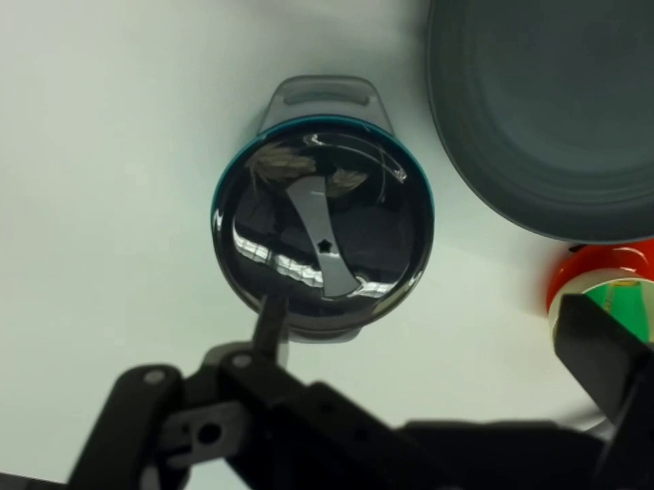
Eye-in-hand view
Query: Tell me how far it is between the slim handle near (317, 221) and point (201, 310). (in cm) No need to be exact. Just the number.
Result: 17
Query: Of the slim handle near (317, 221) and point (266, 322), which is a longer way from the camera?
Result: slim handle near (317, 221)
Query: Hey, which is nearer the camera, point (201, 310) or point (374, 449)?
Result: point (374, 449)
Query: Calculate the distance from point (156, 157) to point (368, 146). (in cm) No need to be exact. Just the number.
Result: 15
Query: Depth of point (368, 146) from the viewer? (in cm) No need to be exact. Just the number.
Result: 23
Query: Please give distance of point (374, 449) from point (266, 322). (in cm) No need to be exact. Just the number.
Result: 6
